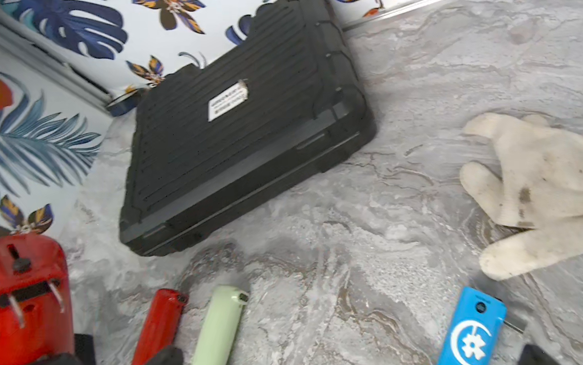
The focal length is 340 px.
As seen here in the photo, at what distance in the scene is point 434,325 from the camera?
297 millimetres

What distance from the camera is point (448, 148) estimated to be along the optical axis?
1.178 feet

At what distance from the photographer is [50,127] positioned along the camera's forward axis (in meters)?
0.831

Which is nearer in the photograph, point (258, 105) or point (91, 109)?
point (258, 105)

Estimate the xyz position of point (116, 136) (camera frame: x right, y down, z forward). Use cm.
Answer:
(-37.4, -9.6, 83.1)

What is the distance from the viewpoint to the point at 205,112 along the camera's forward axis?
1.696 ft

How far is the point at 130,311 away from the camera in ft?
1.791

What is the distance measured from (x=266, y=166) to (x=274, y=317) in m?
0.161

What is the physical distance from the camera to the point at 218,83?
0.532m

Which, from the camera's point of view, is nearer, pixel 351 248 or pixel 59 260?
pixel 59 260

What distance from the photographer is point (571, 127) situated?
29.1 centimetres

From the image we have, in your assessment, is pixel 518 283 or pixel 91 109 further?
pixel 91 109

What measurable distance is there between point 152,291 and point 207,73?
1.032 ft

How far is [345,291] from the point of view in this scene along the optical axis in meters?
0.362

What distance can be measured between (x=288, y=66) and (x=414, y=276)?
28.9cm

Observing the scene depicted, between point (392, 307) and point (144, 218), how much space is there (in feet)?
1.102

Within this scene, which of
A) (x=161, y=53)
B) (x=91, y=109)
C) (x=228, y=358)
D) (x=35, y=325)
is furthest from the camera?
(x=91, y=109)

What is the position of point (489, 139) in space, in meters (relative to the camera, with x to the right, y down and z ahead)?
(0.215, -0.044, 0.336)

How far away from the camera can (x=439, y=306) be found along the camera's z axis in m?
0.301

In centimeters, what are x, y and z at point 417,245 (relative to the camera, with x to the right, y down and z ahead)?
(13.2, 6.0, 33.6)

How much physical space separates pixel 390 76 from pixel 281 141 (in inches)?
7.18

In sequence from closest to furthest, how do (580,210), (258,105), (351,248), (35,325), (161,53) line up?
(35,325)
(580,210)
(351,248)
(258,105)
(161,53)

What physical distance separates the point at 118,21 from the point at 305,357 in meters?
0.671
